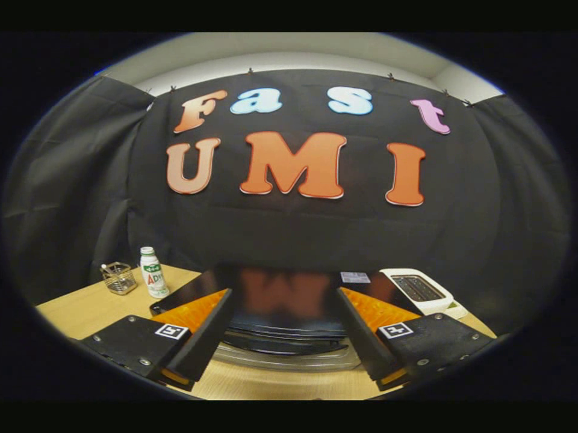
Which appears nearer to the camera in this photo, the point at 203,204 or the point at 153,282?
the point at 153,282

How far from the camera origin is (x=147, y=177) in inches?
27.58

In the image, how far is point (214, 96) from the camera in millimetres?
603

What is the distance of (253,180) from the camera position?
2.055 feet

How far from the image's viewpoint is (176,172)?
26.55 inches

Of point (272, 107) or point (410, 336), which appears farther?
point (272, 107)

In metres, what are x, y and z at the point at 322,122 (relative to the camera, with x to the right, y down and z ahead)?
(0.107, -0.346, 0.561)

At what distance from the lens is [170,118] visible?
651 mm

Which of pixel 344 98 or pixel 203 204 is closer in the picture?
pixel 344 98

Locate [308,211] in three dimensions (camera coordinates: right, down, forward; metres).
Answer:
(0.061, -0.019, 0.614)

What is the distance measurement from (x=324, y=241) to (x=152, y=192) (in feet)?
2.470

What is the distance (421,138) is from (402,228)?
1.231 feet

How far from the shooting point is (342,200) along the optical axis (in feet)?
1.946

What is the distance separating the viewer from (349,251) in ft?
2.022

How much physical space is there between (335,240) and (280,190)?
0.252 metres

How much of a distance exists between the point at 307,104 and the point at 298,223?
463 mm

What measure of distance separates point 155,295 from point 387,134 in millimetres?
931

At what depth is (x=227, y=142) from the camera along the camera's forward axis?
619mm

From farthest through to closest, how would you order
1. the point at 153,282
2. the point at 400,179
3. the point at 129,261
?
the point at 129,261 → the point at 400,179 → the point at 153,282

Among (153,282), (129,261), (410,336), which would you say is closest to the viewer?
(410,336)

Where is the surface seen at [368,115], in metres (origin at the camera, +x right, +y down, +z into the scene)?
(0.264, -0.389, 0.536)

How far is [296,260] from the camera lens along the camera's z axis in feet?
2.130

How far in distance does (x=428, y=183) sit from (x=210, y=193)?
0.766 metres
